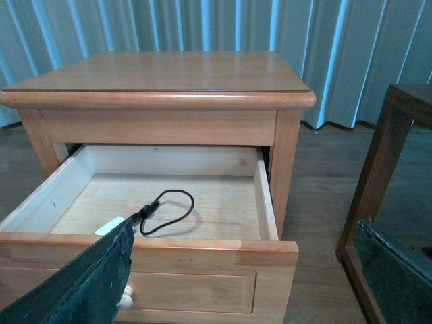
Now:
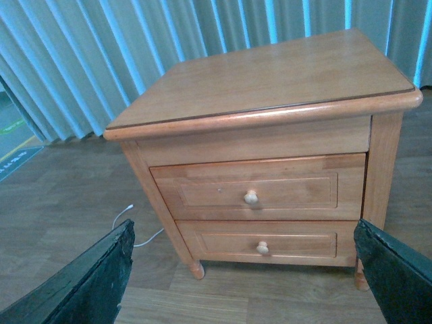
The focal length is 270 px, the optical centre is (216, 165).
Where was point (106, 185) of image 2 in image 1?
[2, 180]
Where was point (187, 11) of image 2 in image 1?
[125, 11]
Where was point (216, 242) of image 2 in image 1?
hidden
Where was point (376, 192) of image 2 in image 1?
[278, 187]
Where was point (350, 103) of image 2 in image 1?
[260, 96]
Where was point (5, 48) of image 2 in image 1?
out of view
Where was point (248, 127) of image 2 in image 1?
[165, 108]
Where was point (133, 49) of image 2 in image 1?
[60, 37]
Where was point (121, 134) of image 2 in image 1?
[21, 98]
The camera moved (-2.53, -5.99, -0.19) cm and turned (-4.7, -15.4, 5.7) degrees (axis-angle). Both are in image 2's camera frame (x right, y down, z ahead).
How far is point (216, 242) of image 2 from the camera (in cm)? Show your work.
Match in image 1: hidden, so can't triangulate
Depth by eye ~ 61.5 cm
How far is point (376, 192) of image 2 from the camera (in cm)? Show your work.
Match in image 1: (278, 187)
Lens distortion: small
Without the rotation = (278, 187) rotated by (4.7, 15.4, -5.7) degrees = (362, 155)
Parallax in y = 155 - 192 = -37 px
Pixels from centre = 155 - 165 = -10 px
Depth = (focal length * move down - pixels from centre * move ahead) / parallax = (270 * (-5.99) - (-10) * (-0.19)) / (-37) = (-1617.3 - 1.9) / (-37) = -1619.2 / (-37) = 43.8 cm
